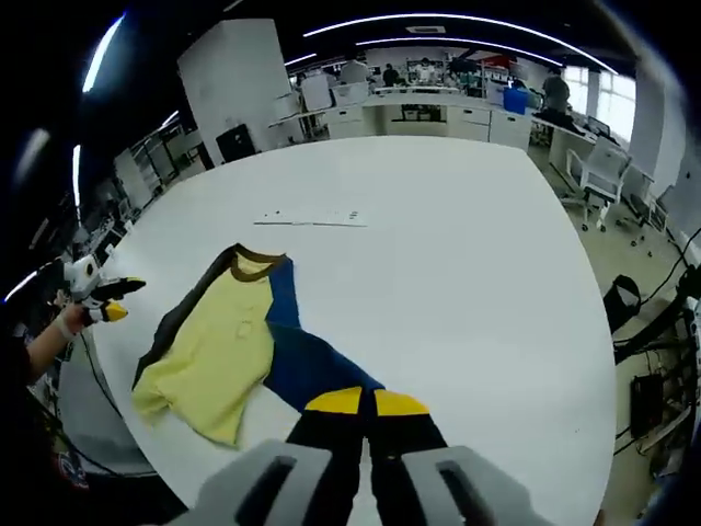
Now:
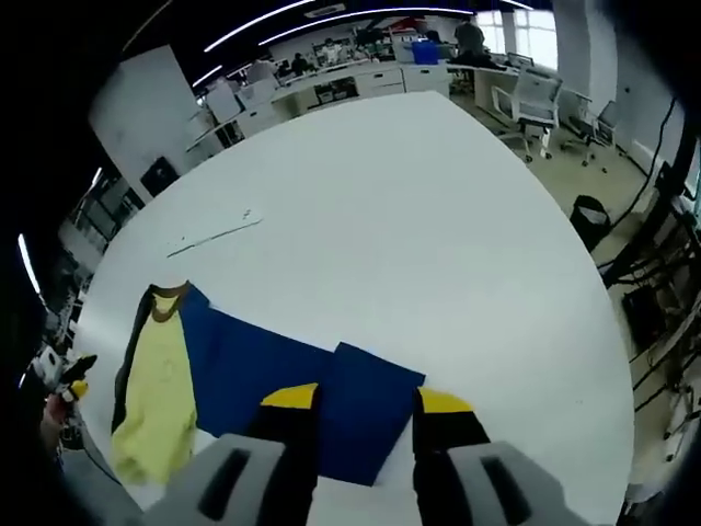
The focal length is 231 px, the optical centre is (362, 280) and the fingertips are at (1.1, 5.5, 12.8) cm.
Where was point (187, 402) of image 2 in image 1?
[260, 363]
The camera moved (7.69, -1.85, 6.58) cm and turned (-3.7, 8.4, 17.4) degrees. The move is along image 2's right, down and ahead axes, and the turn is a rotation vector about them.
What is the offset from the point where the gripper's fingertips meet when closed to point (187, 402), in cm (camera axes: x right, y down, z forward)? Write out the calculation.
Match in image 1: (260, 363)
Lens distortion: too large to triangulate
Depth ≈ 18.4 cm
Right of the camera ≈ -20.5 cm
Down from the camera ≈ 14.4 cm
From the fingertips = (right, down, depth) - fingertips = (-20.5, 14.4, 18.4) - (1.1, 5.5, 12.8) = (-21.6, 8.9, 5.6) cm
Would the fingertips close on that exact spot? no
